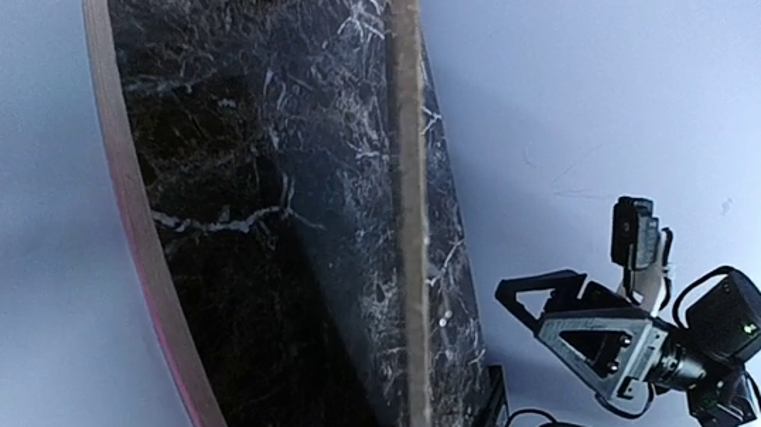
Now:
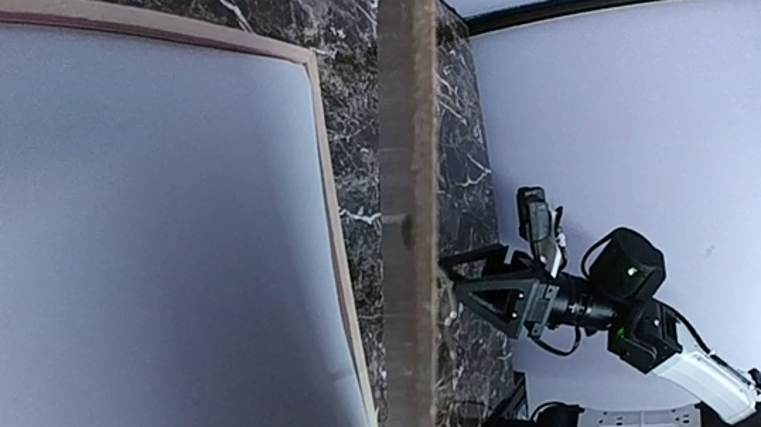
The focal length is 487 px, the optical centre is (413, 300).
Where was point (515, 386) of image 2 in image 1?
[492, 388]
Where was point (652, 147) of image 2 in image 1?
[650, 76]
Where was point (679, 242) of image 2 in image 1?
[693, 191]
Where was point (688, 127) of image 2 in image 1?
[694, 51]
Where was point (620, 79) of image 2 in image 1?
out of view
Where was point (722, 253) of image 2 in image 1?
[741, 209]
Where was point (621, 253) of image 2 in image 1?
moved
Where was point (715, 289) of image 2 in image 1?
[733, 252]
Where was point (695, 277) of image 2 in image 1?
[709, 239]
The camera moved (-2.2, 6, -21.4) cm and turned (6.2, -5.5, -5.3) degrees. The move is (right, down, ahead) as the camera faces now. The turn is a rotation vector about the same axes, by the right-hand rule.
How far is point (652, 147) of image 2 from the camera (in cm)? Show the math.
Match in image 1: (650, 76)
Lens distortion: too large to triangulate
Depth by eye ≈ 79.2 cm
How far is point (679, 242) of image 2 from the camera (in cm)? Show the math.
Match in image 1: (693, 191)
Lens distortion: too large to triangulate
Depth by eye ≈ 79.7 cm
